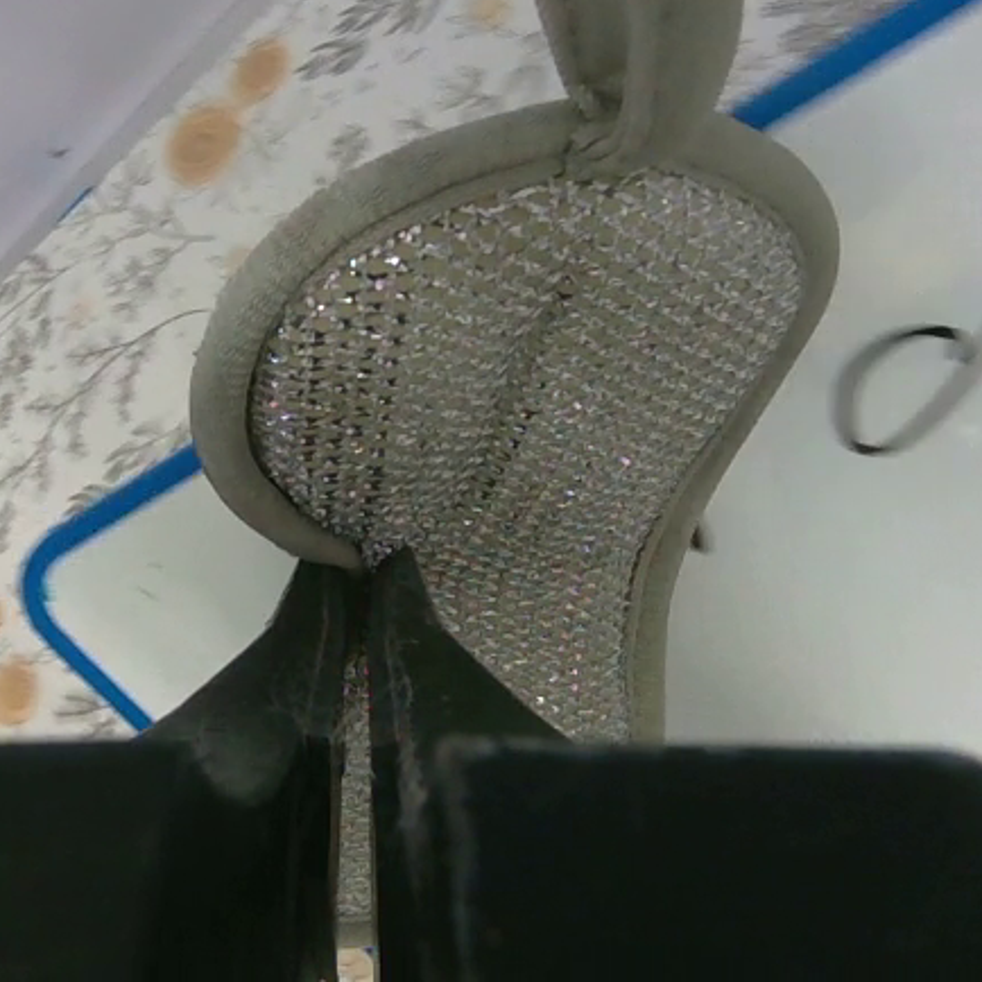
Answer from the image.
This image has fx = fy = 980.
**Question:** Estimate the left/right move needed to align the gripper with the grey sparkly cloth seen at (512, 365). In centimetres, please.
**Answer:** 1.9 cm right.

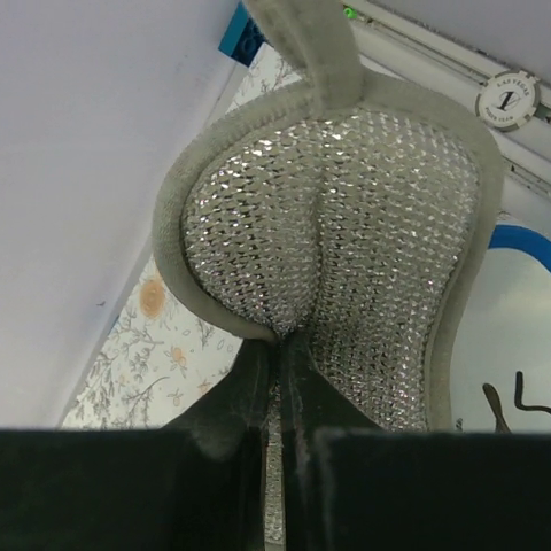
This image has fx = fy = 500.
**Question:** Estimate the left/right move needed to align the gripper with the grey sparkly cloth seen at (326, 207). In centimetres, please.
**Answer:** 1.2 cm right.

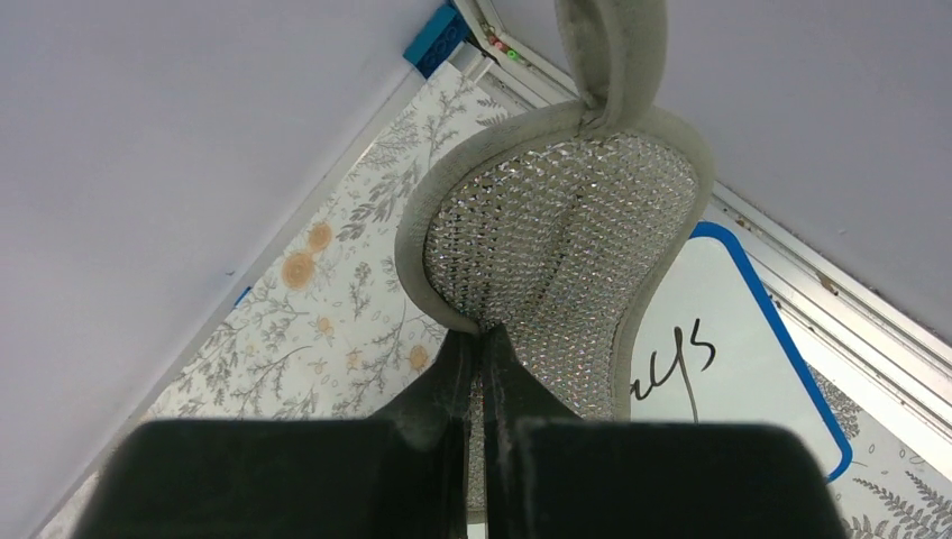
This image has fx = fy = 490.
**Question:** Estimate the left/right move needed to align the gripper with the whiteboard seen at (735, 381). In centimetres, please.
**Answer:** 13.0 cm right.

